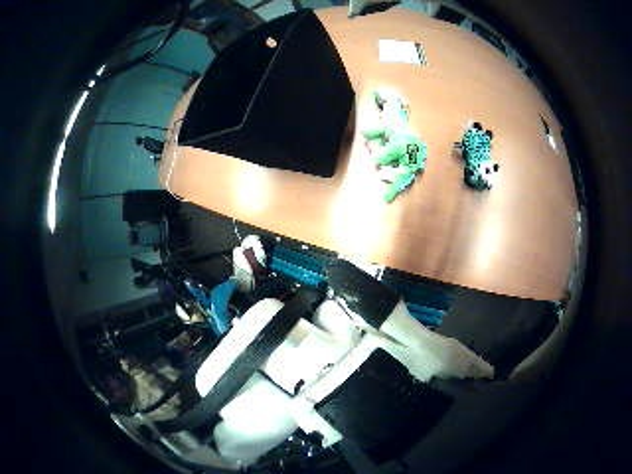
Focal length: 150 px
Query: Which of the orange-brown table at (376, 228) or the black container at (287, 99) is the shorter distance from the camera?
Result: Should be the black container.
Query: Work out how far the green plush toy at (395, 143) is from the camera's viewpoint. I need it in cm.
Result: Around 23.6 centimeters.
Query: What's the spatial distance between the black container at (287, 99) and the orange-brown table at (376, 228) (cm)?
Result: Somewhere around 31.3 centimeters.
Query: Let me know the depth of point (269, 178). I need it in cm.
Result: Close to 45.7 centimeters.
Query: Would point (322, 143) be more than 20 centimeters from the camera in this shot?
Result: yes
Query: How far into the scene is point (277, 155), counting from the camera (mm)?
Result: It's roughly 226 millimeters from the lens.
